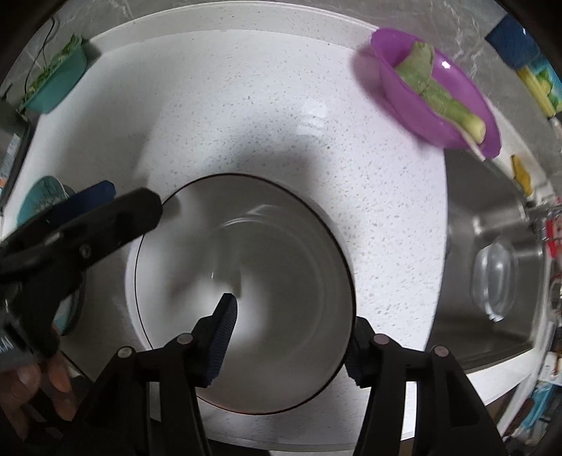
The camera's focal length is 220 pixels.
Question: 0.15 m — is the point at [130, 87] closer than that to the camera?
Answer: no

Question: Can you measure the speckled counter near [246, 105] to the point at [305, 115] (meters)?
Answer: 0.066 m

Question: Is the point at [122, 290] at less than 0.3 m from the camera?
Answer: yes

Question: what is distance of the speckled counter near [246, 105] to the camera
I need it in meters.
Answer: 0.201 m

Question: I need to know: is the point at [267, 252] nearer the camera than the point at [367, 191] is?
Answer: yes

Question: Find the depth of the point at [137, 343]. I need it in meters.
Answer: 0.168 m

